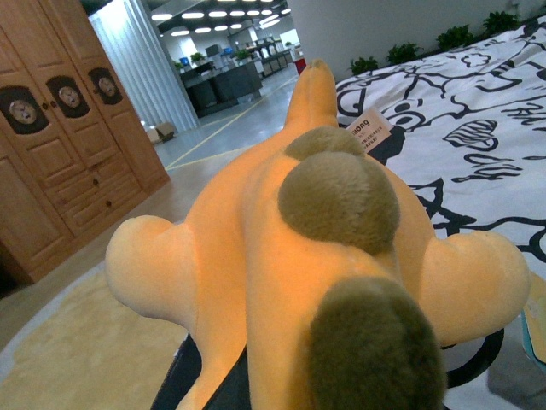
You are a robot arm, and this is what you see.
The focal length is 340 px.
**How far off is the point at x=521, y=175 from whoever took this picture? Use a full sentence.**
The point at x=521, y=175 is at a depth of 39.3 centimeters.

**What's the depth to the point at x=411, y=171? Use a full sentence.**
The point at x=411, y=171 has a depth from the camera of 51.8 centimeters.

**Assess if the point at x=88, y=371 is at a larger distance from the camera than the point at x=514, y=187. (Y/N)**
Y

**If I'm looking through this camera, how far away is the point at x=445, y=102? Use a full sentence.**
From the viewpoint of this photo, the point at x=445, y=102 is 72.6 centimeters away.

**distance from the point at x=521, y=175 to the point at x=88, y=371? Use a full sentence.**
Between the point at x=521, y=175 and the point at x=88, y=371, the distance is 137.2 centimeters.

